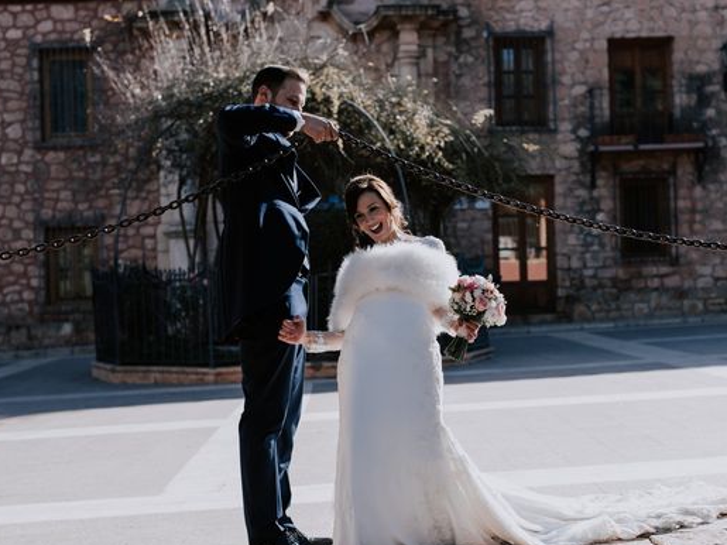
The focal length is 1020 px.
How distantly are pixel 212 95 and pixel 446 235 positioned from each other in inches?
275

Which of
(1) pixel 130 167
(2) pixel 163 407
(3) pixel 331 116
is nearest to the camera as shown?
(2) pixel 163 407

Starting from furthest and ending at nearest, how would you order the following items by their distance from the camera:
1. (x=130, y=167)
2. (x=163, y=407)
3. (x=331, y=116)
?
1. (x=130, y=167)
2. (x=331, y=116)
3. (x=163, y=407)

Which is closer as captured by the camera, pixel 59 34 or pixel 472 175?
pixel 472 175

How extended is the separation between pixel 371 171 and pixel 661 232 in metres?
8.39

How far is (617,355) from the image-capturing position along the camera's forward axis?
13014 mm

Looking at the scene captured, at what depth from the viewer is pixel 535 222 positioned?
61.8ft

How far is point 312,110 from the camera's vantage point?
12.1 m

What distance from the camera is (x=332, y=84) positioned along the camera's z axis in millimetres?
12211

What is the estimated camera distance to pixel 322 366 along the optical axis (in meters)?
12.0

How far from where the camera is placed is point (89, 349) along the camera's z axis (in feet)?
58.6

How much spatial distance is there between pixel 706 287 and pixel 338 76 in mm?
10012

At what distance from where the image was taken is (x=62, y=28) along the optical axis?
61.0 ft

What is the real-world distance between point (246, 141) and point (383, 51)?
14.8 metres

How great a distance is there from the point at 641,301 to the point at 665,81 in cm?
426

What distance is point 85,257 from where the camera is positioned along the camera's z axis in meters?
18.8

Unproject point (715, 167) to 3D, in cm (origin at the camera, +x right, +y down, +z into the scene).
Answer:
(665, -199, 1918)

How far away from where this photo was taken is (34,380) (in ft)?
43.6

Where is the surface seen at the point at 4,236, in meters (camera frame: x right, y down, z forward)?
(-6.43, -0.65, 18.53)

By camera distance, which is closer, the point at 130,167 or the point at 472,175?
the point at 472,175

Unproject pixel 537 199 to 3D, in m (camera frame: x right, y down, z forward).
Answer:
(3.28, -1.37, 19.24)

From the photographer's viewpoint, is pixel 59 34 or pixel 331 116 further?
pixel 59 34

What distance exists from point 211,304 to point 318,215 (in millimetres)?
2327
